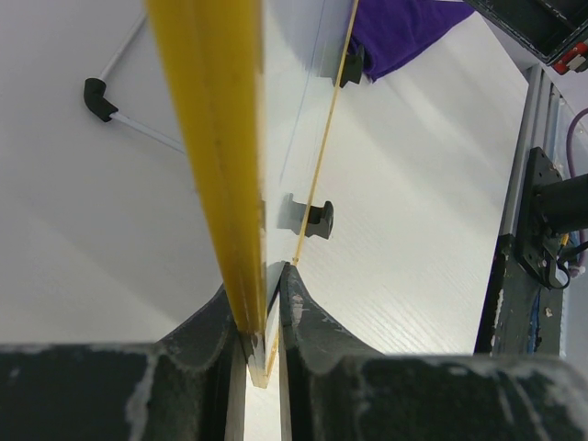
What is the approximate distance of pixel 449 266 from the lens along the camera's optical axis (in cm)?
37.1

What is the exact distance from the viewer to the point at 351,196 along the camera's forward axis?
317 mm

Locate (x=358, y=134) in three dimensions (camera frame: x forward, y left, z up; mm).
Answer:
(343, -54, 73)

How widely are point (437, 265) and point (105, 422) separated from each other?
1.186ft

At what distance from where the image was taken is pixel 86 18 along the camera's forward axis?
224 millimetres

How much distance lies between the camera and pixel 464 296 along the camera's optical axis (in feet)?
1.23

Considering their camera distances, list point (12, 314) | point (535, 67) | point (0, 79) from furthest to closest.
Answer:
1. point (535, 67)
2. point (0, 79)
3. point (12, 314)

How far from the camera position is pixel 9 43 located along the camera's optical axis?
195 millimetres

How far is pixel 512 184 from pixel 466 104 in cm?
10.9

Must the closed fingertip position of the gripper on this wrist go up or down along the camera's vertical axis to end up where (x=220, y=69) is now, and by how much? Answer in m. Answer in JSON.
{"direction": "up", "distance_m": 0.037}

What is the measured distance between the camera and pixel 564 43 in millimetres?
270

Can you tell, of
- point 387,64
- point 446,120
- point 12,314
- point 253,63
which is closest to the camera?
point 253,63

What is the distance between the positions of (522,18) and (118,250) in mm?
297

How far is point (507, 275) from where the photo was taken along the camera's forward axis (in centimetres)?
42.4

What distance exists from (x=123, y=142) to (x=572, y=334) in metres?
0.52

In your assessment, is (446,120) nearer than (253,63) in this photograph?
No

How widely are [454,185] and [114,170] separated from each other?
12.86 inches

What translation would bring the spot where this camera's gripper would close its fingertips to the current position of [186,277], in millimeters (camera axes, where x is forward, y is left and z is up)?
(72, 49, -14)

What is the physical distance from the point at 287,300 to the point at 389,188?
0.864 feet

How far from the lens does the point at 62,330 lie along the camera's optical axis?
0.18m

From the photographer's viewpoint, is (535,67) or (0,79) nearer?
(0,79)

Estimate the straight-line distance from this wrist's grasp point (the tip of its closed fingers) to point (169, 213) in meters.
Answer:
0.10

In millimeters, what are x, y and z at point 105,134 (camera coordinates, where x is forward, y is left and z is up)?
(214, 106, 48)

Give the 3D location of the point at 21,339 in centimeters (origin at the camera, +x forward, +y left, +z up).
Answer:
(16.8, 12.2, -5.3)

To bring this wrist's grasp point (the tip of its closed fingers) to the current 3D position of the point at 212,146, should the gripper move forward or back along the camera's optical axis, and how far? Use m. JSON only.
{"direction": "back", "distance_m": 0.096}

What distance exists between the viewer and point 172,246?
221mm

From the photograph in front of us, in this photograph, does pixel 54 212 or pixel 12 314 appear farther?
pixel 54 212
